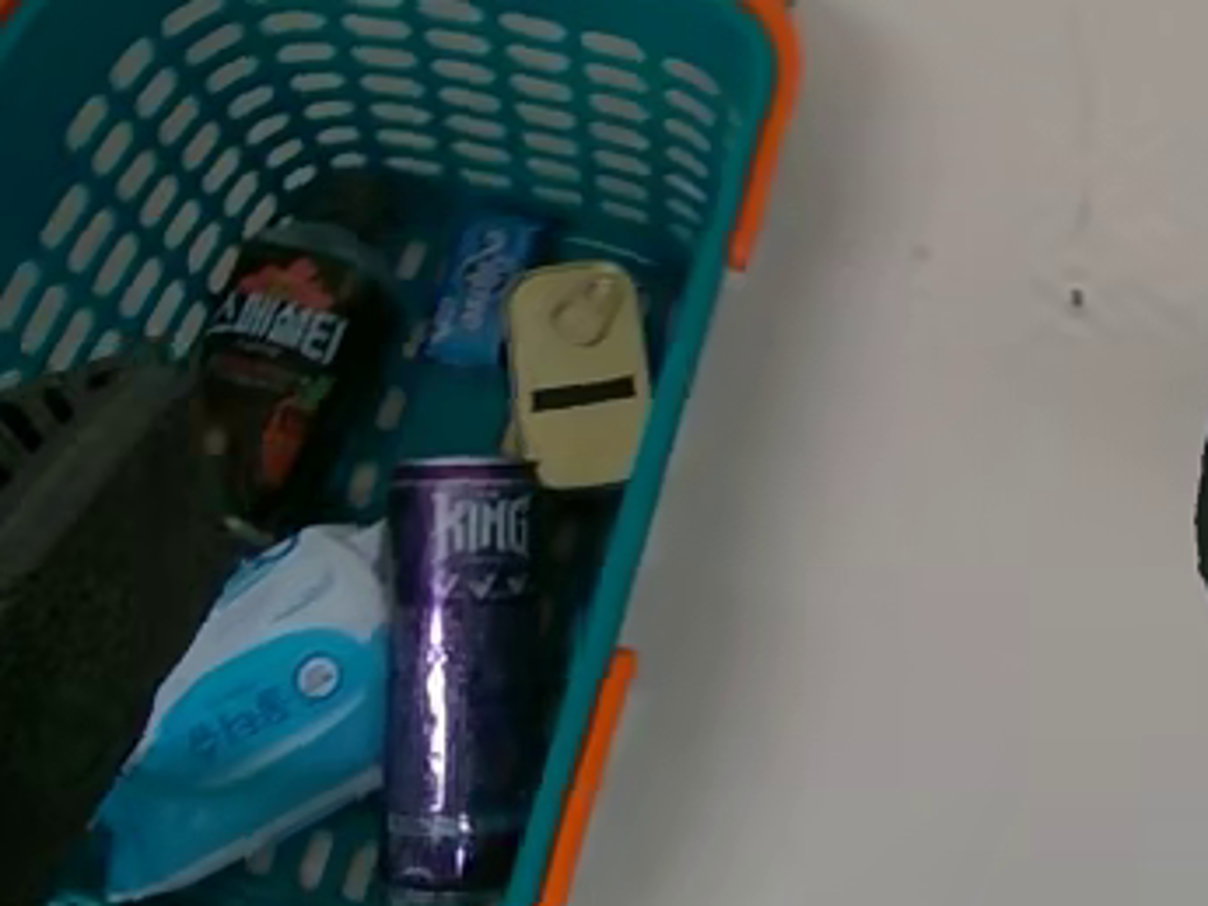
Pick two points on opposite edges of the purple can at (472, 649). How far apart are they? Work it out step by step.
Physical size ≈ 14.6 cm
Edges: (470, 887), (475, 460)
Size in the image = √((475 − 470)² + (887 − 460)²) = 427 px
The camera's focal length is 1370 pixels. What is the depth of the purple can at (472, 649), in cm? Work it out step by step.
Depth = focal length × physical size ÷ size in the image = 1370 × 14.6 ÷ 427 = 46.8 cm
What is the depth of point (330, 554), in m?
0.527
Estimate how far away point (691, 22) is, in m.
0.503
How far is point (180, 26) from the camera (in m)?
0.524
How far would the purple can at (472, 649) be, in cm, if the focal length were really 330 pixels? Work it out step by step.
Depth = focal length × physical size ÷ size in the image = 330 × 14.6 ÷ 427 = 11.3 cm
